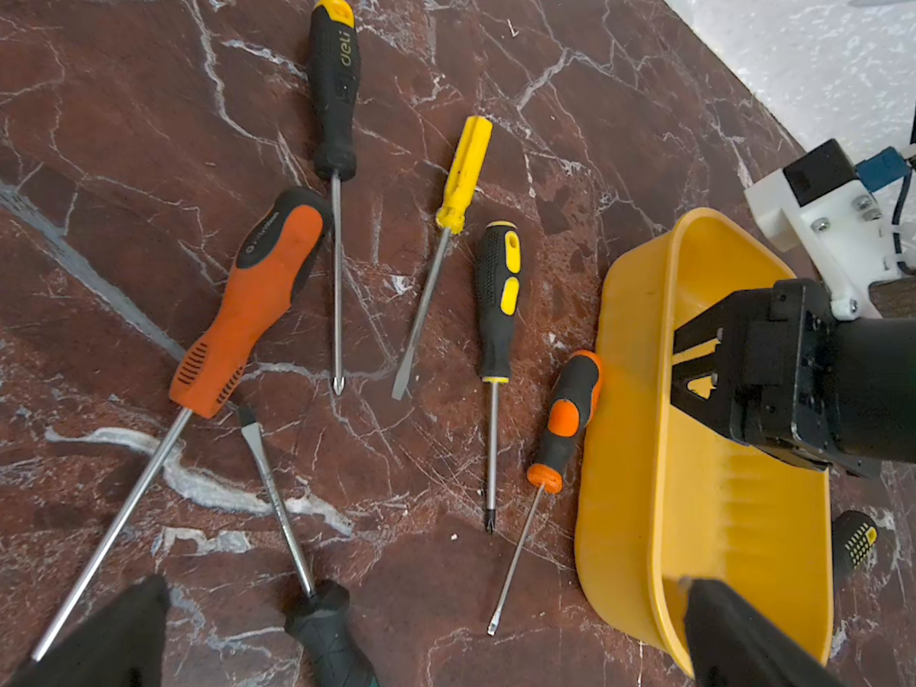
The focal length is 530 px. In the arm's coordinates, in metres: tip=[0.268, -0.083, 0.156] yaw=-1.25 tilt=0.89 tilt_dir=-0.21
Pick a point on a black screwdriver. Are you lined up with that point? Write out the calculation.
Black screwdriver: at (332, 86)
Spot straight below the gripper: (231, 527)
Gap right in the picture ~ 0.026 m
Gap up in the picture ~ 0.190 m
Picture right, in the arm's axes = (cos(yaw), sin(yaw)) = (cos(-1.25), sin(-1.25)) = (0.315, -0.949)
Picture up, in the arm's axes = (-sin(yaw), cos(yaw)) = (0.949, 0.315)
Move = gap right * picture right + gap up * picture up = 0.026 * (0.315, -0.949) + 0.190 * (0.949, 0.315) = (0.189, 0.035) m
Goal = tip + move = (0.268, -0.083) + (0.189, 0.035) = (0.457, -0.048) m
Distance to move = sqrt(0.189**2 + 0.035**2) = 0.192 m
Lined up (within 0.02 m)? 0.192 >= 0.02, so no
